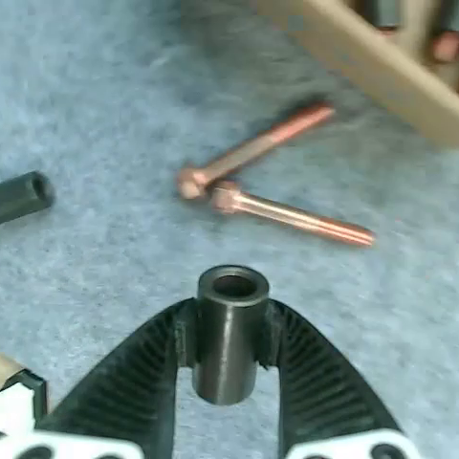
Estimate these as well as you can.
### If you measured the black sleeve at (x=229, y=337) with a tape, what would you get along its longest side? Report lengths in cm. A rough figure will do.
I'd say 4 cm.

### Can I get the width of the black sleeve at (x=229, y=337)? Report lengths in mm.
About 27 mm, judging by the image.

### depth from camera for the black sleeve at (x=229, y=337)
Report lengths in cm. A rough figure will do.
11 cm.

